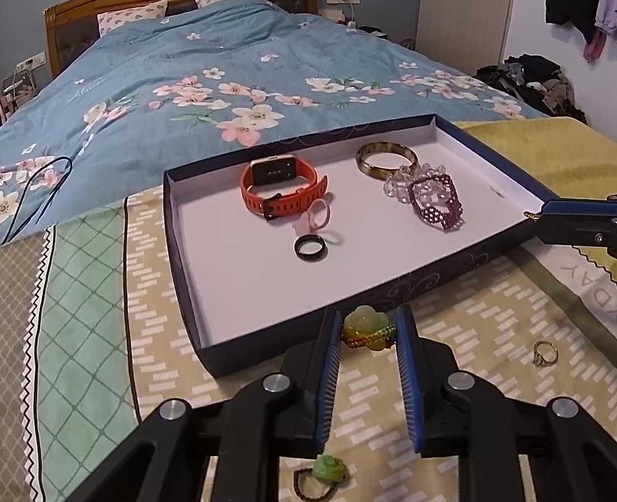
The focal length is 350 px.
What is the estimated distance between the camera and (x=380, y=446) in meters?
0.15

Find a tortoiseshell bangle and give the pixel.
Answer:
(386,158)

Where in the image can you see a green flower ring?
[326,476]

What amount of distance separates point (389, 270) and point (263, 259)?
0.288 ft

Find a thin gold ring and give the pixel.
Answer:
(545, 353)

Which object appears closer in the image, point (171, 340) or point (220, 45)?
point (171, 340)

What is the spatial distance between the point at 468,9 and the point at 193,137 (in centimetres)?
213.3

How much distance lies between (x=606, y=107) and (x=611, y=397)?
1.69m

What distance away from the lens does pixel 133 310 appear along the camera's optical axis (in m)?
0.21

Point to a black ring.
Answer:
(310, 248)

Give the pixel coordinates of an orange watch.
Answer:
(282, 186)

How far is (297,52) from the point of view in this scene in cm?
104.7

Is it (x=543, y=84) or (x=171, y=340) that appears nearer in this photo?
(x=171, y=340)

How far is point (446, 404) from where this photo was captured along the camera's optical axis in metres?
0.07

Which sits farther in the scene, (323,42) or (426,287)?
(323,42)

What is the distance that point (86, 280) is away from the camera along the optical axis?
0.23 meters

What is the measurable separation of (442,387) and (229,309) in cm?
16.3

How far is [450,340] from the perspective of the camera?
0.620 ft

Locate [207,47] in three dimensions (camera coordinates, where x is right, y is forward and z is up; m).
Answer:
(-0.421, 1.127, 0.763)

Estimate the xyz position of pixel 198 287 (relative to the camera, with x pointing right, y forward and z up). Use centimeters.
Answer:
(-7.5, 22.7, -2.5)

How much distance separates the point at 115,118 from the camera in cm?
57.4

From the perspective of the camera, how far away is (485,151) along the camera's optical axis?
303mm

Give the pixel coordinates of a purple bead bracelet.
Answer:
[436, 198]
